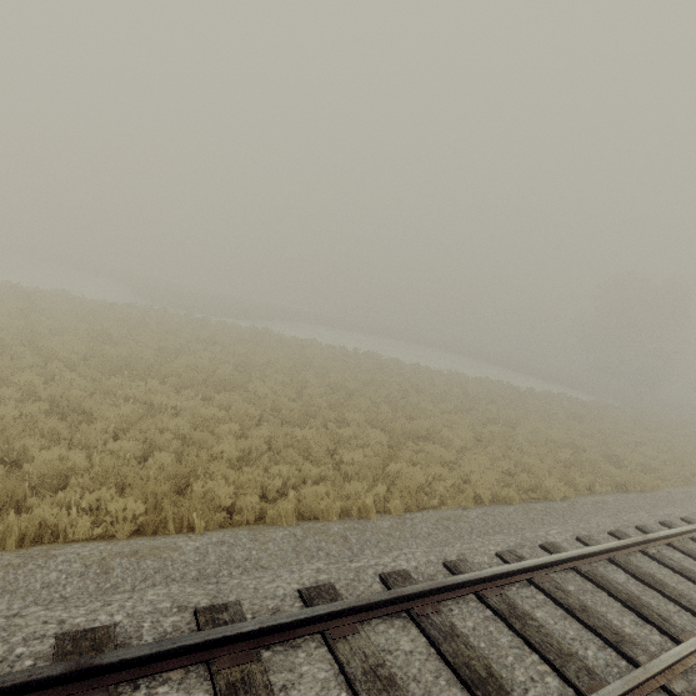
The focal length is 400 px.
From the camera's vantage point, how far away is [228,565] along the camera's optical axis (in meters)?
4.48

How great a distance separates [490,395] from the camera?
2156 centimetres

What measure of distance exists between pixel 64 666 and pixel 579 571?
6.42 meters

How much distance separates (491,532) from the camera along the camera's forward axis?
6.84 metres

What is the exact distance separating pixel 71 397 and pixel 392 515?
22.8ft

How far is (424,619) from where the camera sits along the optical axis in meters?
4.16

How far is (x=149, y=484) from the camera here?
5434 mm

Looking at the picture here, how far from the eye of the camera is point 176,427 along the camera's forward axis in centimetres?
854

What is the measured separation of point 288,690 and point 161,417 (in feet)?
22.5

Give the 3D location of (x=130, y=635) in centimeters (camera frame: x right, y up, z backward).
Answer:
(-184, -244, -318)

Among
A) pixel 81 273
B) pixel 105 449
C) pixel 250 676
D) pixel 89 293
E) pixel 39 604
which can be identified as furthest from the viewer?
pixel 81 273

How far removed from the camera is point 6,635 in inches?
115

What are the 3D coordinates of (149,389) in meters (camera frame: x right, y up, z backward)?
(-5.51, -1.17, -10.75)

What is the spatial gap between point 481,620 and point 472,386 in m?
19.7

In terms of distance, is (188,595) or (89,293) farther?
(89,293)

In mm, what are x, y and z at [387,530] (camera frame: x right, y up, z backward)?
(609, -2841, -6095)

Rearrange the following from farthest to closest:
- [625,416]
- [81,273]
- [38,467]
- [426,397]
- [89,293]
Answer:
[81,273] → [89,293] → [625,416] → [426,397] → [38,467]

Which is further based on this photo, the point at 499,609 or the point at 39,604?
the point at 499,609

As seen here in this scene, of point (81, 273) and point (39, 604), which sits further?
point (81, 273)

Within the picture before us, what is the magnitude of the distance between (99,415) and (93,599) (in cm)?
542
